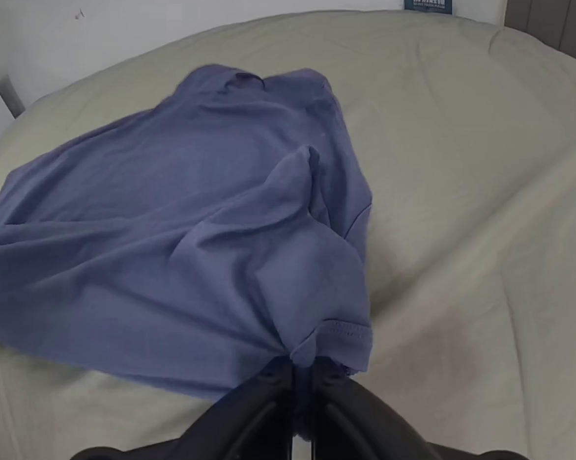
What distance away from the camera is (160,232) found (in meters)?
0.197

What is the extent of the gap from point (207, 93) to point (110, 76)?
2.050 ft

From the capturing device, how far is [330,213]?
185 millimetres

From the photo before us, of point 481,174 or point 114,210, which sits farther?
point 114,210

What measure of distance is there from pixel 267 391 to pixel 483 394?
126 millimetres

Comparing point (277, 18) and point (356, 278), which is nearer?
point (356, 278)

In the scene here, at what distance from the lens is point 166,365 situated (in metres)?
0.144

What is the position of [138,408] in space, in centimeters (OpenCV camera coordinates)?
(-9.6, 11.0, 13.6)

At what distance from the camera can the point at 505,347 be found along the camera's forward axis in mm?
122

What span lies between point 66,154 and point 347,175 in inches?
15.48

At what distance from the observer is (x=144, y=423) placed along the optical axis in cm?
13.0

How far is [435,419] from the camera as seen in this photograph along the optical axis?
0.363 feet

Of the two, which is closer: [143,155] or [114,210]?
[114,210]

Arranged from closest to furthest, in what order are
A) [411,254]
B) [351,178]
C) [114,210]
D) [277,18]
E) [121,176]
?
[411,254]
[351,178]
[114,210]
[121,176]
[277,18]

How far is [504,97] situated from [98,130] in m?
0.560

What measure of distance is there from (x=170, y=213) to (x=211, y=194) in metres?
0.037

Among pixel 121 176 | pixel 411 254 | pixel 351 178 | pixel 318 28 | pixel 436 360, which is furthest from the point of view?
pixel 318 28

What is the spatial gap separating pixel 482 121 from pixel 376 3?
80.1 centimetres

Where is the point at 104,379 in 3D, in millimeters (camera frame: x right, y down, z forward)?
(-128, 101, 148)

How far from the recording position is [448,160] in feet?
0.695

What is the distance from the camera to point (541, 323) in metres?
0.123

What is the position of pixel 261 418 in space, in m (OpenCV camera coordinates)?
(-0.008, 0.051, 0.065)

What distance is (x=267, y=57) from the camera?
418 millimetres
